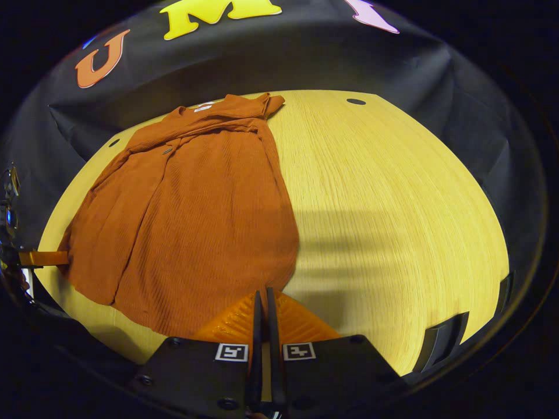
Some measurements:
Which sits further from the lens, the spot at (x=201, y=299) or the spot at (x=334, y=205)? the spot at (x=334, y=205)
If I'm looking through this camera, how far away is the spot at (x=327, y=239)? ~17.4 cm
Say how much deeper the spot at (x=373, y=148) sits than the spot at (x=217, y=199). ~5.6 cm
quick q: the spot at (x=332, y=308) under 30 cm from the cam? yes
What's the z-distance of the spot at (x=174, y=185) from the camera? ~23.0 cm
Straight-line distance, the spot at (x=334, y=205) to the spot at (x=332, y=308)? ~12.0 cm
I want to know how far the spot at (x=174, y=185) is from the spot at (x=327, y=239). ~21.2 cm
